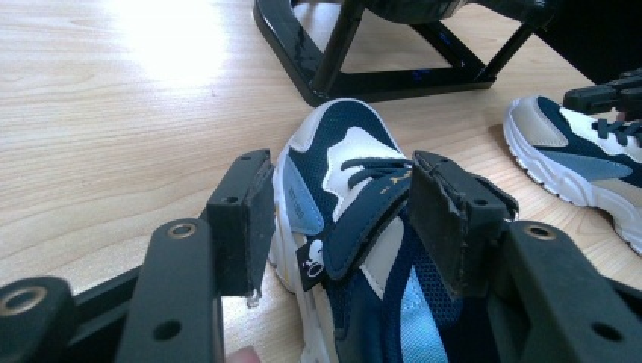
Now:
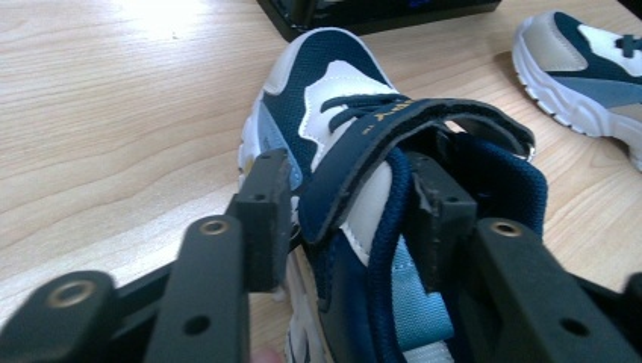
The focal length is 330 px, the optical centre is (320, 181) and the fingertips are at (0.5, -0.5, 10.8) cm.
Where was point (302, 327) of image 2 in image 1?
[314, 359]
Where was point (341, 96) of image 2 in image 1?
[358, 157]
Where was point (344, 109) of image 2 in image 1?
[361, 169]
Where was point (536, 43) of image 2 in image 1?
[523, 120]
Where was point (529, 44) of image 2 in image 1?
[517, 121]
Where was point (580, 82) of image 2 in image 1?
[563, 156]
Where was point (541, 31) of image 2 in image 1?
[527, 111]
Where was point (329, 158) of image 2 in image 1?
[350, 210]
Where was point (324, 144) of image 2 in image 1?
[344, 197]
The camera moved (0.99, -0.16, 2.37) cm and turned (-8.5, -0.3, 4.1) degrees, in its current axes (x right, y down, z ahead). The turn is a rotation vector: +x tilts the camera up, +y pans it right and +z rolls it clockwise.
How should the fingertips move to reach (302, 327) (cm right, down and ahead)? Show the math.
Same point in image 1: (314, 359)
Lens distortion: small
With the camera's turn undone = (314, 359) rotated by (8.5, 0.3, -4.1) degrees = (326, 300)
Shift in y = 300 − 327 = -27 px
Pixels from centre = 300 − 181 = 119 px
Depth = (focal length × move down − pixels from centre × move ahead) ÷ shift = (330 × (-0.16) − 119 × 2.37) ÷ (-27) = (-52.8 − 282.03) ÷ (-27) = -334.83 ÷ (-27) = 12.4 cm
Right of the camera = (x − centre x) × depth ÷ focal length = (302 − 320) × 12.4 ÷ 330 = -0.7 cm
Down from the camera = (y − centre y) × depth ÷ focal length = (327 − 181) × 12.4 ÷ 330 = 5.5 cm
From the fingertips = (right, down, depth) − fingertips = (-0.7, 5.5, 12.4) − (0.5, -0.5, 10.8) = (-1.2, 6.0, 1.6) cm
Would the fingertips close on that exact spot? no
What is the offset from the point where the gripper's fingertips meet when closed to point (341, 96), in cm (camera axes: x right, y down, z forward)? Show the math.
Same point in image 1: (358, 157)
Lens distortion: small
With the camera's turn undone = (358, 157) rotated by (8.5, 0.3, -4.1) degrees = (357, 104)
Shift in x = 357 − 341 = 16 px
Pixels from centre = 357 − 320 = 37 px
Depth = (focal length × move right − pixels from centre × move ahead) ÷ shift = (330 × 0.99 − 37 × 2.37) ÷ 16 = (326.7 − 87.69) ÷ 16 = 239.01 ÷ 16 = 14.9 cm
Right of the camera = (x − centre x) × depth ÷ focal length = (341 − 320) × 14.9 ÷ 330 = 0.9 cm
Down from the camera = (y − centre y) × depth ÷ focal length = (96 − 181) × 14.9 ÷ 330 = -3.8 cm
From the fingertips = (right, down, depth) − fingertips = (0.9, -3.8, 14.9) − (0.5, -0.5, 10.8) = (0.4, -3.3, 4.1) cm
Would the fingertips close on that exact spot? no
